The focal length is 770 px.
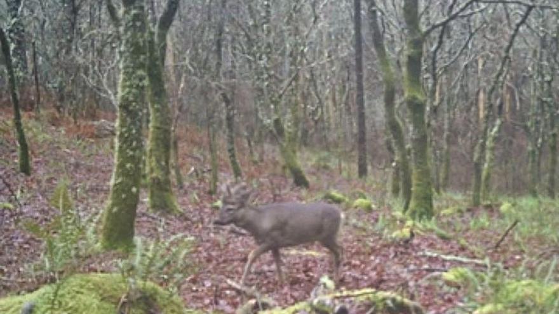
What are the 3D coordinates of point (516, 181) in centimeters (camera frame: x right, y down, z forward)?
(1347, 137, 4356)

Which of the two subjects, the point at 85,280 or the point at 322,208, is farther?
the point at 322,208

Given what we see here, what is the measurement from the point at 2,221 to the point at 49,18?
21259 mm

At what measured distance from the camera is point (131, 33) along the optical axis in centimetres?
1073

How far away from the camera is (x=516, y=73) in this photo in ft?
140

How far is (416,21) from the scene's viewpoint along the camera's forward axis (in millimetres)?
16328

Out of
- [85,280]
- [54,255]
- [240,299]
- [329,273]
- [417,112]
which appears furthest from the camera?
[417,112]

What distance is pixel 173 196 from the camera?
16.7m

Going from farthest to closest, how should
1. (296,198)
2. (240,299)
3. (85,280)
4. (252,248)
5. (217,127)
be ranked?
(217,127) → (296,198) → (252,248) → (240,299) → (85,280)

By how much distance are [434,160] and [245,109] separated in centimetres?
1200

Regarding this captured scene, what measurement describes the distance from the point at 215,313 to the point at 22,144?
11.6 metres

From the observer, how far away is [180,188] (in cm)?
2214

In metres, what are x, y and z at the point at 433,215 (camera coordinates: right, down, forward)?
(3.42, 1.30, 17.06)

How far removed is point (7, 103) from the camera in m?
28.1

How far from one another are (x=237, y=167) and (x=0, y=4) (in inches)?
342

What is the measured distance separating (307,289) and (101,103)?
3044 cm

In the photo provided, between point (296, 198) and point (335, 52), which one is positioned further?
point (335, 52)

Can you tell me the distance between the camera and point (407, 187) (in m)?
19.8

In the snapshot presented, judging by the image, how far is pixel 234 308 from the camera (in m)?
8.58

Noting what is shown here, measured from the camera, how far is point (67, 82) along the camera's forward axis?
2919 cm

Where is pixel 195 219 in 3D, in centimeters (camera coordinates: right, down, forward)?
(-179, 133, 1642)

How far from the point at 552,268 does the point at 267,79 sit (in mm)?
19400

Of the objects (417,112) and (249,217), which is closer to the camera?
(249,217)
